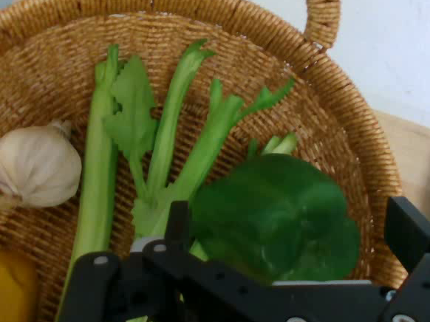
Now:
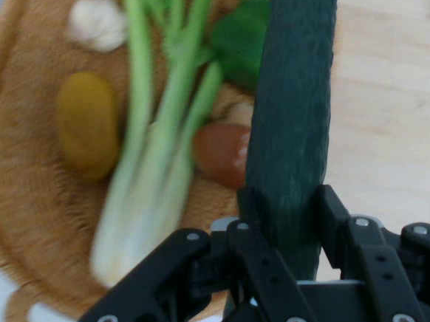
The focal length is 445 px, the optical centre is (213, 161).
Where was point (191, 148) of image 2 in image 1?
out of view
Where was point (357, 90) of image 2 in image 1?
hidden
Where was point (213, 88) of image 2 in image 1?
hidden
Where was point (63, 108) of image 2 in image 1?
out of view
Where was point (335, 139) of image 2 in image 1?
out of view
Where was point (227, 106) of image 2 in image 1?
hidden
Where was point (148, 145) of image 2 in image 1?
out of view
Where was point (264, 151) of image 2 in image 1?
out of view
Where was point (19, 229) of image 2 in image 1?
out of view
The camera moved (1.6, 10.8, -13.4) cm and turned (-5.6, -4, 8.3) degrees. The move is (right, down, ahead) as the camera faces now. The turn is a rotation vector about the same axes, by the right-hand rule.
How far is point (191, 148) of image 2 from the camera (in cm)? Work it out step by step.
Match in image 1: out of view, so can't triangulate
Depth ≈ 36.5 cm
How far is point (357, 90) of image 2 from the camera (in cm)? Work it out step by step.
Match in image 1: hidden, so can't triangulate
Depth ≈ 42.6 cm
